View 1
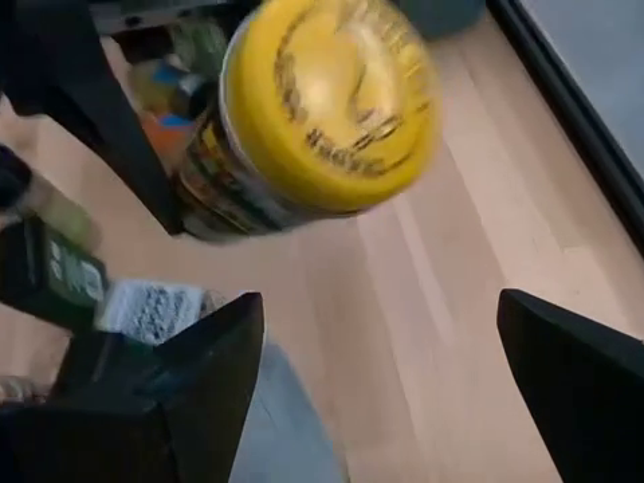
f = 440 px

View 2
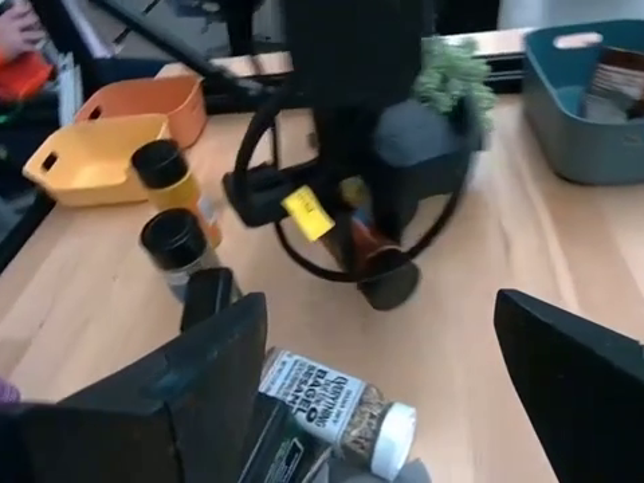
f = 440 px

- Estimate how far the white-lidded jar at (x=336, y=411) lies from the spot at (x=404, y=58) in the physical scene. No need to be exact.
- 20 cm
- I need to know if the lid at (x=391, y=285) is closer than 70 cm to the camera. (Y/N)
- Y
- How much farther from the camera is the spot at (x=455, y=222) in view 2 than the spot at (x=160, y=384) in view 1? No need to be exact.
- 36 cm
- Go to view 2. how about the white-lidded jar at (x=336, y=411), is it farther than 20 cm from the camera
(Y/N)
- Y
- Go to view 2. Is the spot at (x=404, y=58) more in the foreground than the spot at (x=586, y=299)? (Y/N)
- Y
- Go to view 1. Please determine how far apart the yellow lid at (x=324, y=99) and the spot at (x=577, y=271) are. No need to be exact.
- 29 cm
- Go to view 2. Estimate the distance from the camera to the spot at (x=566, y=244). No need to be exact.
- 38 cm
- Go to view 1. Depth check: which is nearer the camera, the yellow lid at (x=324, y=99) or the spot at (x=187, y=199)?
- The yellow lid at (x=324, y=99)
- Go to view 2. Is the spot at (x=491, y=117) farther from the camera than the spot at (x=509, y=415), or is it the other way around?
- The spot at (x=491, y=117)
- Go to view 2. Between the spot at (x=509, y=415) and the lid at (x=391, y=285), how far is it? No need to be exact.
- 12 cm
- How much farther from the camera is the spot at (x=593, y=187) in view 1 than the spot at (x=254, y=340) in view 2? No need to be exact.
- 24 cm
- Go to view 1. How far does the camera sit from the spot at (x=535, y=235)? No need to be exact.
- 33 cm
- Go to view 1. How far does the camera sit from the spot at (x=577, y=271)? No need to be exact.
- 31 cm
